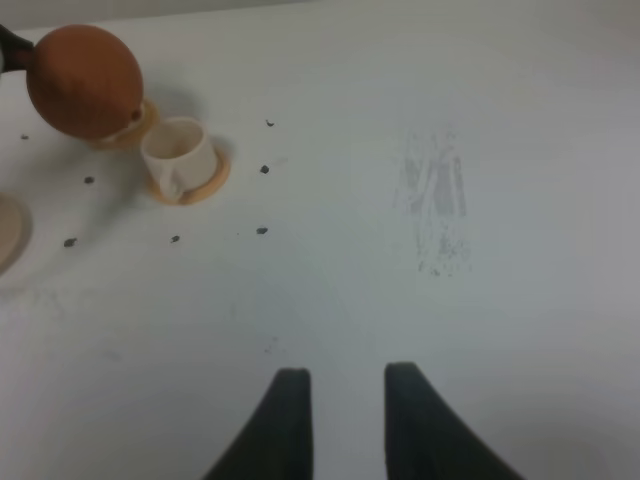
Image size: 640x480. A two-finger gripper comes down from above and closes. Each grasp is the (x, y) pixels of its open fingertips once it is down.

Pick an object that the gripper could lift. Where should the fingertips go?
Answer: [[138, 180], [227, 150]]

